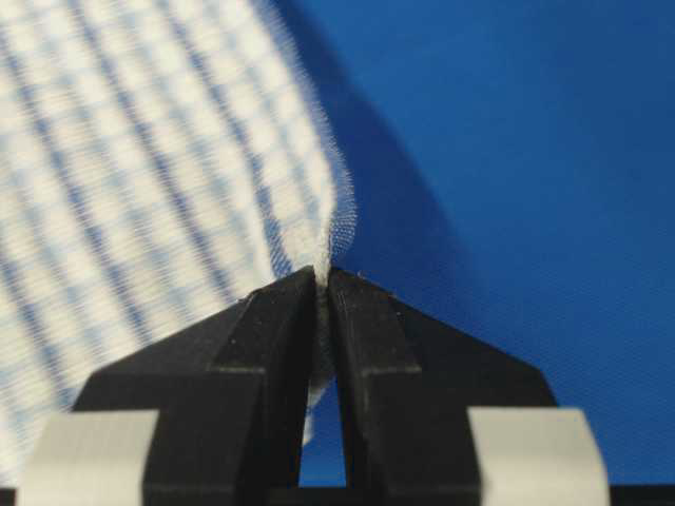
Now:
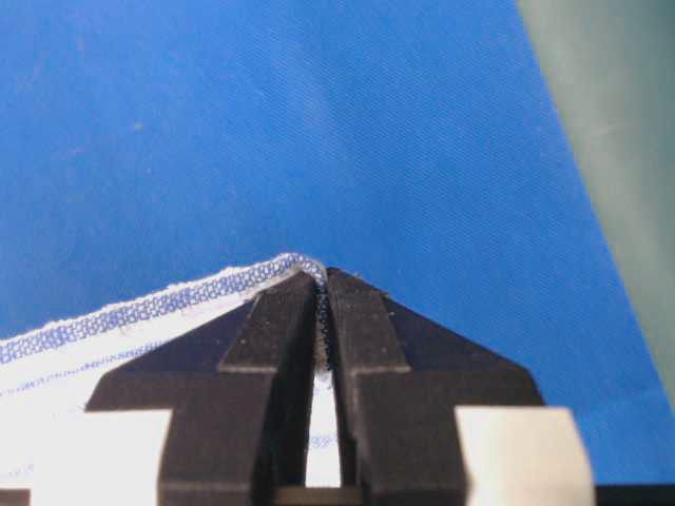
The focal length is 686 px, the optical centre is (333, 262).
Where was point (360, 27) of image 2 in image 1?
out of view
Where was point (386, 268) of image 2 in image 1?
out of view
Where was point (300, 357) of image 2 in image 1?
on the gripper
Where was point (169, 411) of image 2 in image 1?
on the gripper
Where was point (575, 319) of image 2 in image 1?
out of view
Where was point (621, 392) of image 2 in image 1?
out of view
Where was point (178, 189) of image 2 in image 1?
out of view
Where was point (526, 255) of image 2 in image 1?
out of view
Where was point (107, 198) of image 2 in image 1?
out of view
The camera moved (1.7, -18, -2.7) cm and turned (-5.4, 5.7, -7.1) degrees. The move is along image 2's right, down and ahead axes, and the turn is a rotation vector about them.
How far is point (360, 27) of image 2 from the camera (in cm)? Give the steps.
Match in image 1: out of view, so can't triangulate
Depth ≈ 28.9 cm
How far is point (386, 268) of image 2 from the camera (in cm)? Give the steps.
Match in image 1: out of view, so can't triangulate
Depth ≈ 27.1 cm
